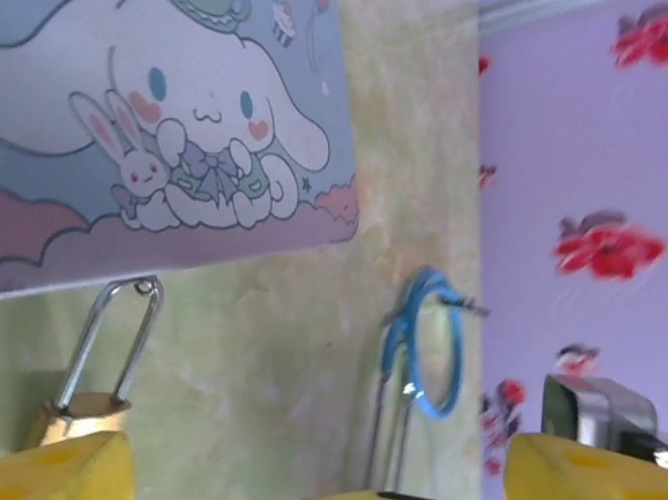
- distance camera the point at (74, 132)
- About 108 mm.
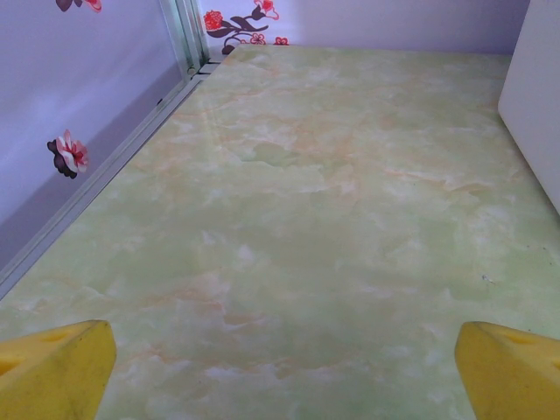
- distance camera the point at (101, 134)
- About 356 mm.
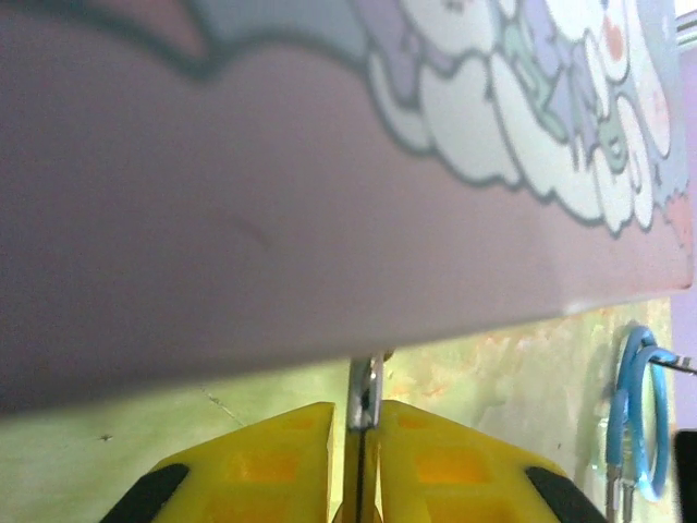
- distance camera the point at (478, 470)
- About 68 mm.
